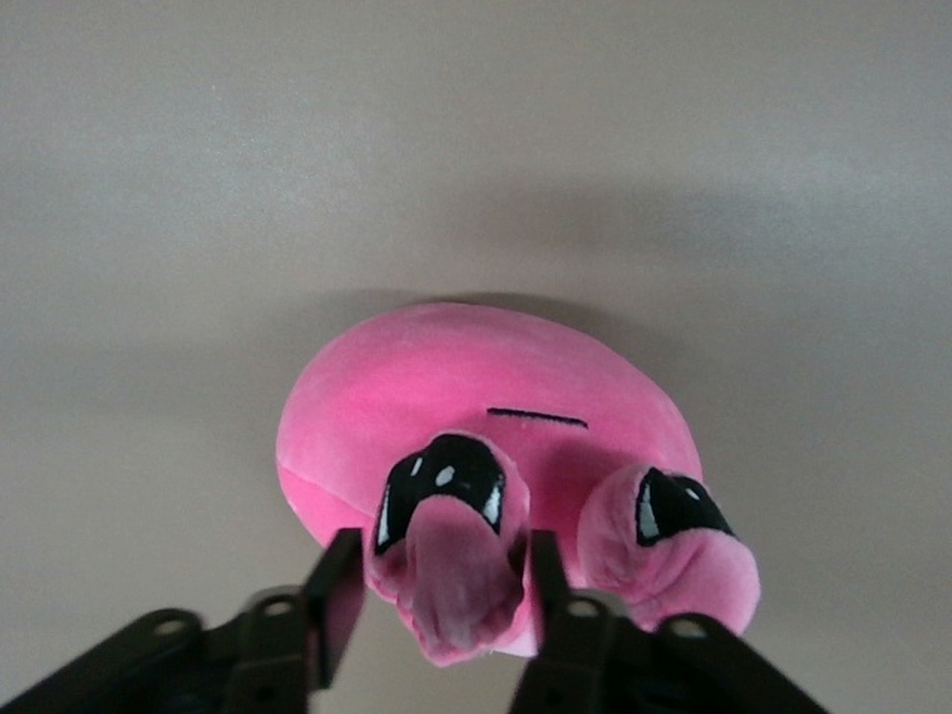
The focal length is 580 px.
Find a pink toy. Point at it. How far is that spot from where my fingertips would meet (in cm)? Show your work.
Where the fingertips would meet: pixel (444, 581), depth: about 16.4 cm
Pink toy: pixel (586, 454), depth: about 18.9 cm
Forward = object depth - fingertip depth = 18.9 - 16.4 = 2.5 cm
Right of the fingertips: about 4.5 cm
Down from the fingertips: about -3.2 cm
Total distance = sqrt(forward^2 + right^2 + down^2) = sqrt(2.5^2 + 4.5^2 + (-3.2)^2) = 6.1 cm
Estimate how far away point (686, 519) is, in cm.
15.2
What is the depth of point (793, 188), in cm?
29.6
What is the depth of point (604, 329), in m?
0.314
